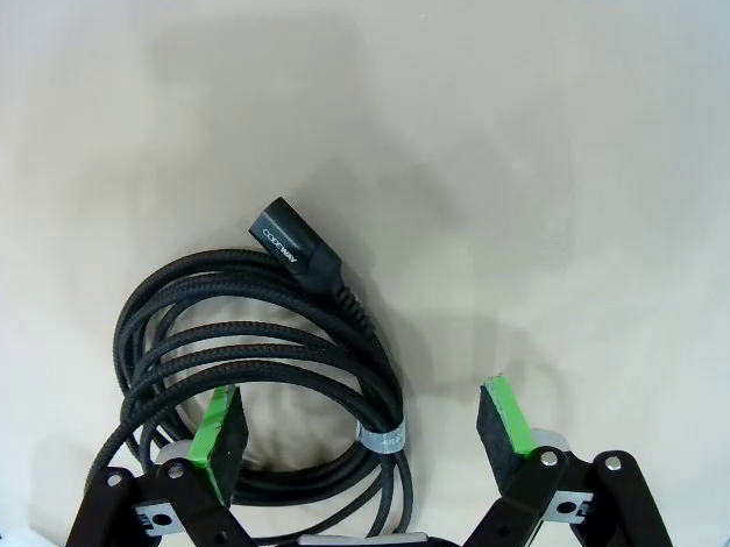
The camera sees the surface at (458, 480) at a depth of 17 centimeters.
The direct distance between the surface at (681, 396) and the surface at (458, 480) works out to 11 centimeters.
For the surface at (617, 482) versus the surface at (704, 341), the deeper object is the surface at (704, 341).
From the lens, the surface at (707, 370) is about 14 centimeters away.
Of the surface at (638, 519) and the surface at (45, 217), the lower depth value goes to the surface at (638, 519).
The photo places the surface at (681, 396) at a depth of 15 centimeters.
